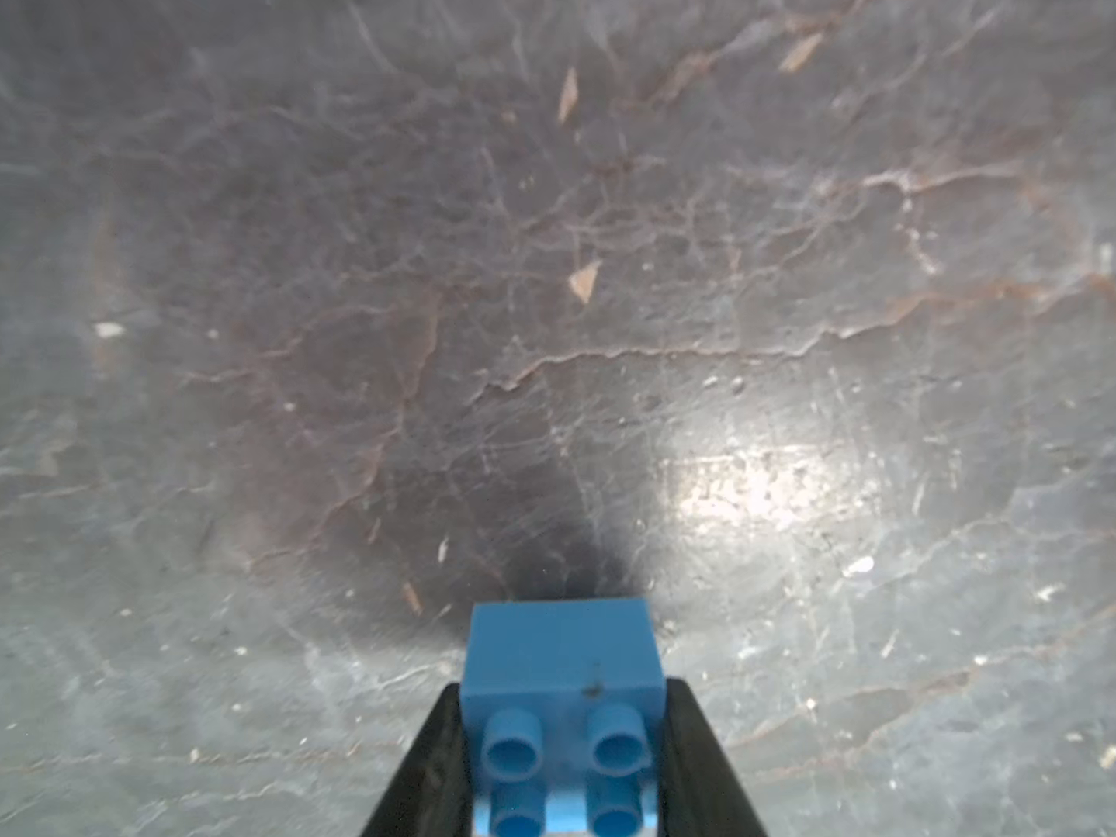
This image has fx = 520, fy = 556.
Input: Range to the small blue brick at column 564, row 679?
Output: Approx. 8.3 centimeters
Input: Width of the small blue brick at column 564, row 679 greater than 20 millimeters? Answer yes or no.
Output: Yes
